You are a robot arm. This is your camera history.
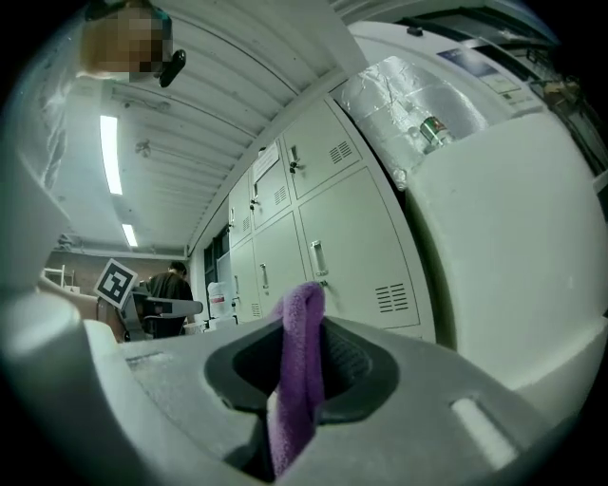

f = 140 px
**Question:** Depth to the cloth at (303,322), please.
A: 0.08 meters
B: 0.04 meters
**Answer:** A

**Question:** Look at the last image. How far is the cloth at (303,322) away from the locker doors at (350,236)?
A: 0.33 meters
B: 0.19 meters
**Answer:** A

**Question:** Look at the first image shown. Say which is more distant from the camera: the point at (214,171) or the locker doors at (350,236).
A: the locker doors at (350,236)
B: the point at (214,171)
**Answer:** B

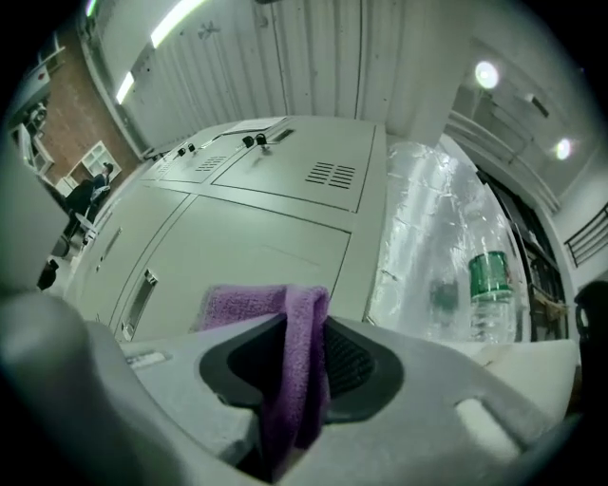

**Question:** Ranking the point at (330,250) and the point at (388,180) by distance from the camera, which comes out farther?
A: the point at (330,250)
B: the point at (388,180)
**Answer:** B

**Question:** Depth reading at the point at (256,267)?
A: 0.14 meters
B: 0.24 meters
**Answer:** A

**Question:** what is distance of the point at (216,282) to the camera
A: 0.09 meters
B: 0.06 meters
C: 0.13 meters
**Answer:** C

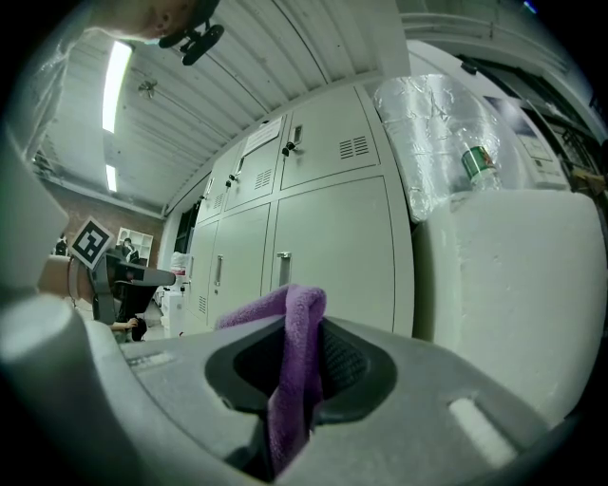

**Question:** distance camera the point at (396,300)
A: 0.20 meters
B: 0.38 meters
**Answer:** A

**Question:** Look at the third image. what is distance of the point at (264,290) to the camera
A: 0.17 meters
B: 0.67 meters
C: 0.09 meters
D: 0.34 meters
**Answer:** D

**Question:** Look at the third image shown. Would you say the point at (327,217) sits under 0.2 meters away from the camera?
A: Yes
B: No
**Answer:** B

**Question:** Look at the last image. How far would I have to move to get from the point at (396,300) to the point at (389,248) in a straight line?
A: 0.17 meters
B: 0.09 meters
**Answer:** B

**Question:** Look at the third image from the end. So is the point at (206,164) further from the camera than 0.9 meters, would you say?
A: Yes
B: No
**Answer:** A

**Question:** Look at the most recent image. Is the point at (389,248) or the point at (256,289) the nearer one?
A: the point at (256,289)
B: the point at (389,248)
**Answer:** B

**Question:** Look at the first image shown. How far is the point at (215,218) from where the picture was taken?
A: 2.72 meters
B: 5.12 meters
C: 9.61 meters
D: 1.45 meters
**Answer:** A

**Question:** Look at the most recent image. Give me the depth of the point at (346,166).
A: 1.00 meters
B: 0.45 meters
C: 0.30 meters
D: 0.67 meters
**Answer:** C

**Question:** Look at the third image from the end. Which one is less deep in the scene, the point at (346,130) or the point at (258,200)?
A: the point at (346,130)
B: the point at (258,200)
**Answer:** A

